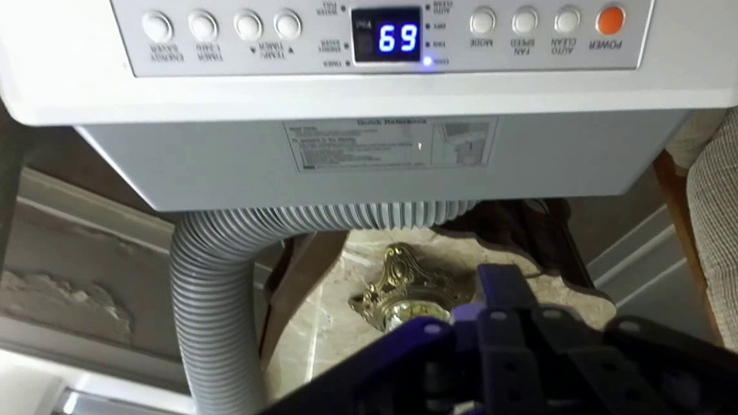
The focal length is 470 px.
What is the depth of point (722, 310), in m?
0.576
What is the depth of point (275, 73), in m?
0.288
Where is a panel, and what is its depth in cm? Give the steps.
Pixel: (316, 50)
Edge pixels: (122, 38), (645, 38)
Span in the image = 645 − 122 = 523 px
True span ≈ 30.9 cm
Depth = focal length × true span ÷ span in the image = 470 × 30.9 ÷ 523 = 27.8 cm
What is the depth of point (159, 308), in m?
1.217
